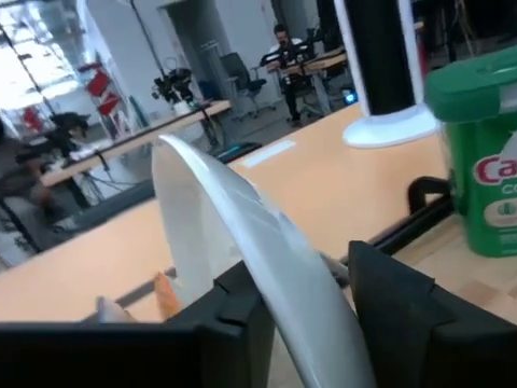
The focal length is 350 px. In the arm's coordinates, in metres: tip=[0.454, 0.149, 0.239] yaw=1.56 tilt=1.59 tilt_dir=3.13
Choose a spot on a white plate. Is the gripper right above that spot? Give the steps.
White plate: pixel (247, 259)
Going straight down, the gripper lands: below the image
Offset right in the image: about -0.014 m
Offset up in the image: about -0.027 m (measured in the arm's xy plane; from this camera angle, the point appears above the landing spot)
Image right, in the arm's axes = (cos(yaw), sin(yaw)) = (cos(1.56), sin(1.56)) = (0.011, 1.000)
Image up, in the arm's axes = (-sin(yaw), cos(yaw)) = (-1.000, 0.011)
Move = offset right * image right + offset up * image up = -0.014 * (0.011, 1.000) + (-0.027) * (-1.000, 0.011) = (0.027, -0.014) m
Goal = tip + move = (0.454, 0.149) + (0.027, -0.014) = (0.481, 0.135) m
Distance to move = sqrt(0.027^2 + (-0.014)^2) = 0.030 m
Lined up (within 0.02 m)? 0.030 >= 0.02, so no
